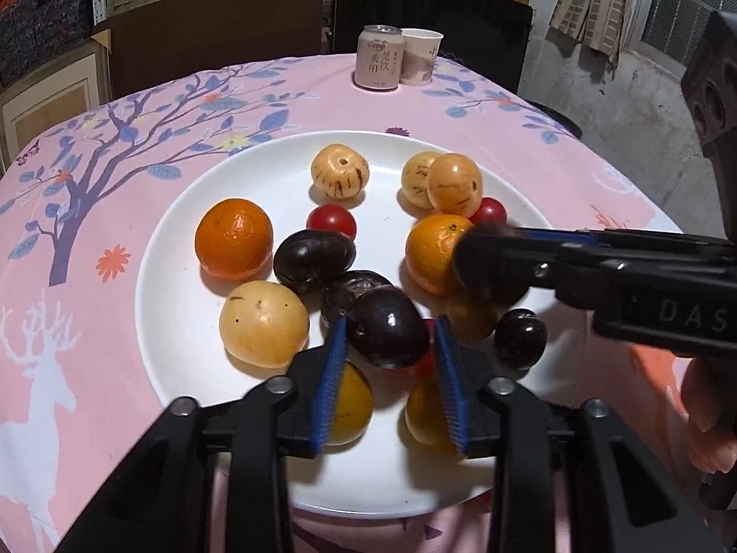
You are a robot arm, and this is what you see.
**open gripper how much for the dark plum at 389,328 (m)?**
Roughly 0.026 meters

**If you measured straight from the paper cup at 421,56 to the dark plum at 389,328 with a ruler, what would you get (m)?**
Roughly 0.439 meters

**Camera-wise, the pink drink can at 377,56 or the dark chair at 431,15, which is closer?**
The pink drink can

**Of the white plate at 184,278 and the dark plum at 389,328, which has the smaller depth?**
The dark plum

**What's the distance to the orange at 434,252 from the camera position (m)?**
Roughly 0.169 meters

